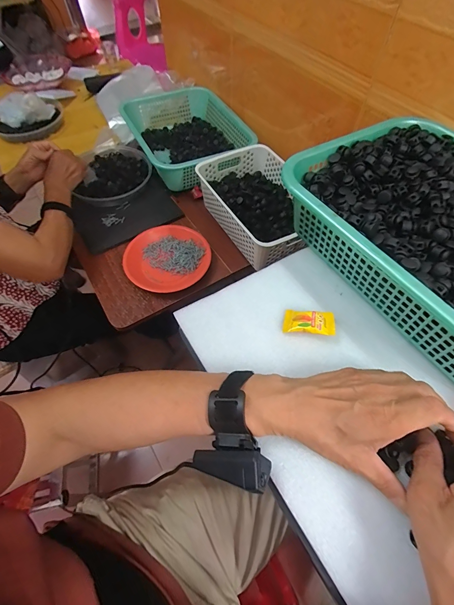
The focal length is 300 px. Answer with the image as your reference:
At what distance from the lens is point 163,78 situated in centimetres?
114.1

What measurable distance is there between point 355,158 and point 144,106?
0.862m

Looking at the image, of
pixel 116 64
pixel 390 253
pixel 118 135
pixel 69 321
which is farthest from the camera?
pixel 116 64

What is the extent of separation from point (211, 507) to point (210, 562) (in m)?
0.062

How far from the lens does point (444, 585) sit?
0.212 meters

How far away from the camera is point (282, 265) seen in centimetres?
42.9

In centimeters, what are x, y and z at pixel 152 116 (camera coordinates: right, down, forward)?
(-25.5, -63.8, 103.5)

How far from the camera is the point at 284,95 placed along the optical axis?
0.982 metres

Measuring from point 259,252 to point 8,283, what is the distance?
1.857 ft

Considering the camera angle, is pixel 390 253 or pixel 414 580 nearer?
pixel 414 580

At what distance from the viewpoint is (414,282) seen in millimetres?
298

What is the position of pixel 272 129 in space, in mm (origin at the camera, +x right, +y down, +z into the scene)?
(158, -603, 1054)

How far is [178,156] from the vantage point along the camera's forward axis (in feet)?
3.059

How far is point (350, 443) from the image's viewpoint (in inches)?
10.44

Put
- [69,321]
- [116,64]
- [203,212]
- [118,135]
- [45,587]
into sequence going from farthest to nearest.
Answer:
[116,64], [118,135], [203,212], [69,321], [45,587]

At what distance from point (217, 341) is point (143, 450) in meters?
0.855

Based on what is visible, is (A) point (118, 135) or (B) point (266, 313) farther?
(A) point (118, 135)

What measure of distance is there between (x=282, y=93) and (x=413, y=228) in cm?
84.6

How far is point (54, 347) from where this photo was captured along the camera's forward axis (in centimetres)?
80.2

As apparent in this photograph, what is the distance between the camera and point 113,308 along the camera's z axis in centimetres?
65.5

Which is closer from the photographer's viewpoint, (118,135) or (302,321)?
(302,321)

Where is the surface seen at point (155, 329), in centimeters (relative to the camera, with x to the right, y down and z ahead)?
(-21.9, 8.2, 92.5)

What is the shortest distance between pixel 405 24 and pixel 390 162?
222mm
